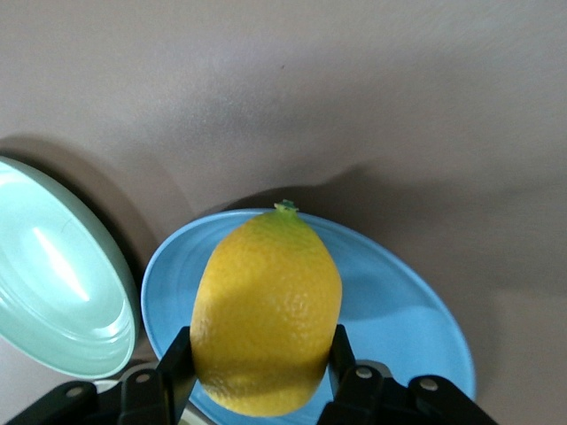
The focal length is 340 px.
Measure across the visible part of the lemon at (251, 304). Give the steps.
Real size: about 5.5 cm
Edges: (197, 291), (335, 324)
Size in pixels = sqrt((335 - 197)^2 + (324 - 291)^2) = 142 px
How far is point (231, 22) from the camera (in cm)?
16.5
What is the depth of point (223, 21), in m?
0.166
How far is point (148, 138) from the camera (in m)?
0.211
